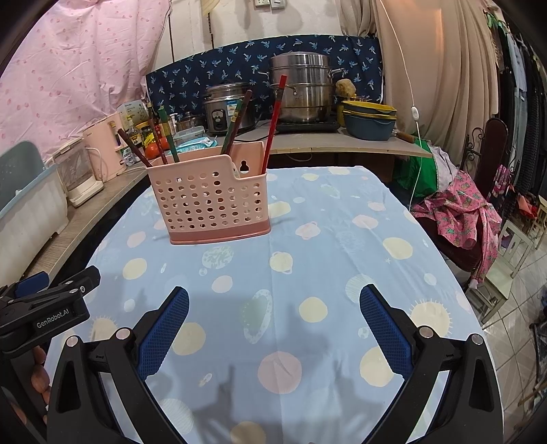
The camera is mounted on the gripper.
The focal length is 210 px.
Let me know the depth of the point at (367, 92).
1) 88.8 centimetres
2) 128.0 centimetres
1) 88.8 centimetres
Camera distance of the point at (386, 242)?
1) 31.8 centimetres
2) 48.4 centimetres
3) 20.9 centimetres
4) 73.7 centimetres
1) 31.8 centimetres
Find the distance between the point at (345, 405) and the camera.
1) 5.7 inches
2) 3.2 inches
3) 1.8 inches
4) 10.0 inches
1) 5.7 inches
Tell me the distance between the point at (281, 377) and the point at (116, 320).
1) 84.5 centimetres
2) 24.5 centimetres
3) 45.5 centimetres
2) 24.5 centimetres
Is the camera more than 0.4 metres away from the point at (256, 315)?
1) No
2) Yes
1) No
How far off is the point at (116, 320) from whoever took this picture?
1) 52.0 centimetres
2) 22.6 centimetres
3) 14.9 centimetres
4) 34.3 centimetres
2) 22.6 centimetres
